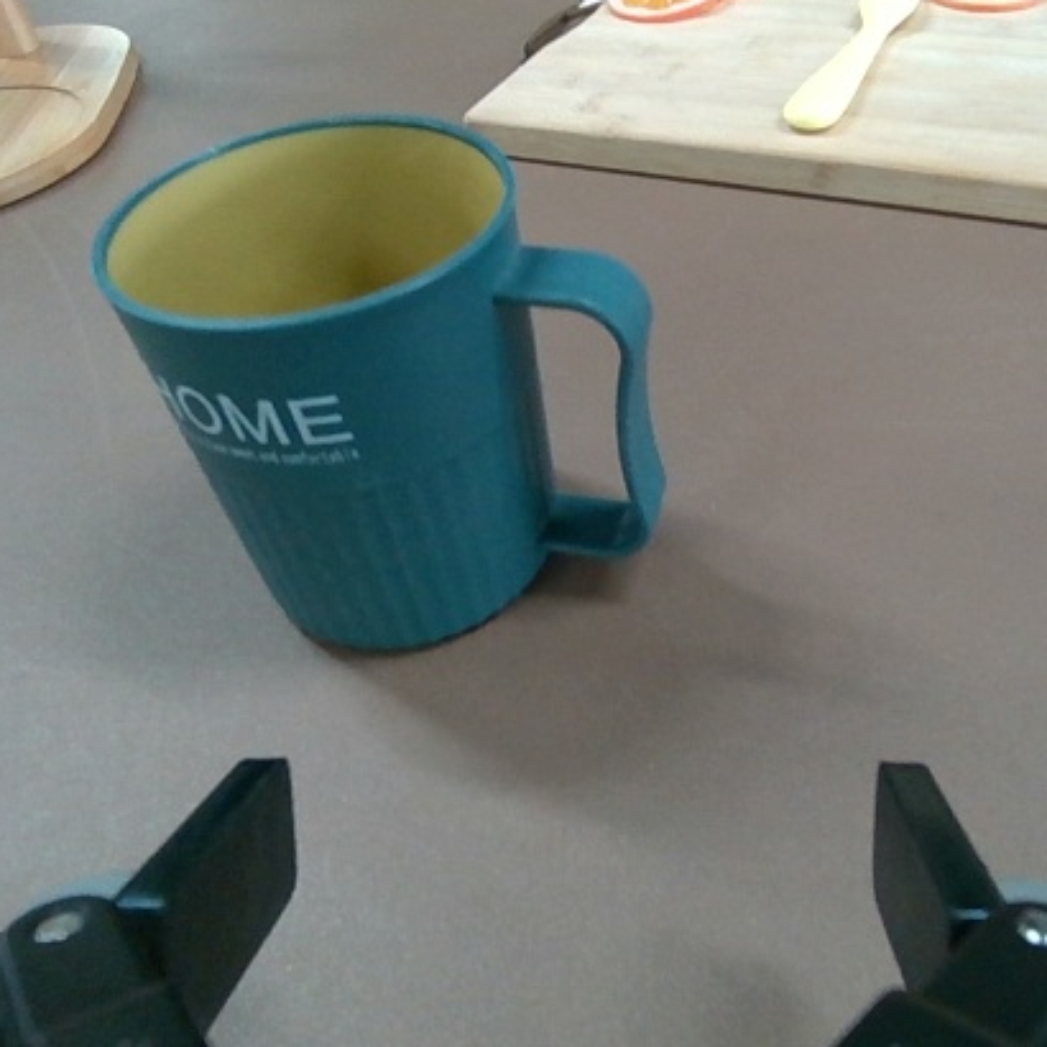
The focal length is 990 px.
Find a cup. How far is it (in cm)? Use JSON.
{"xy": [343, 420], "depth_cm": 18.3}
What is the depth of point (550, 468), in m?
0.241
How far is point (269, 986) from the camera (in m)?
0.178
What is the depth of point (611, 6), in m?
0.489
